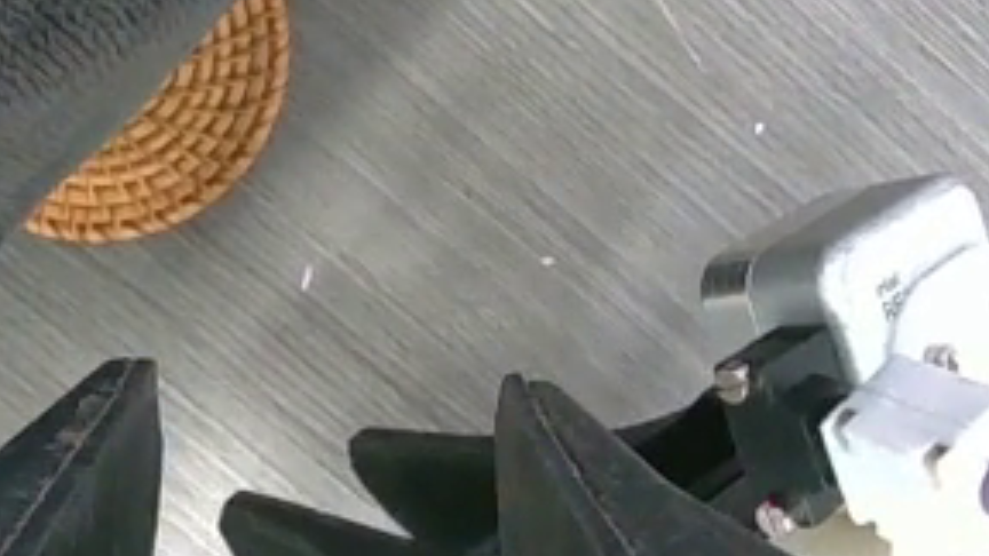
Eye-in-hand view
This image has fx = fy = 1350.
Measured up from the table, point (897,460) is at 22.4 centimetres.
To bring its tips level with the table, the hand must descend 23.6 centimetres.
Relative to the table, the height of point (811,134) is 0.0 centimetres.
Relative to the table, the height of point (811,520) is 20.7 centimetres.
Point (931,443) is 22.5 centimetres above the table.
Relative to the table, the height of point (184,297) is 0.0 centimetres.
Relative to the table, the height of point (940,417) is 22.2 centimetres.
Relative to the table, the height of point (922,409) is 22.0 centimetres.
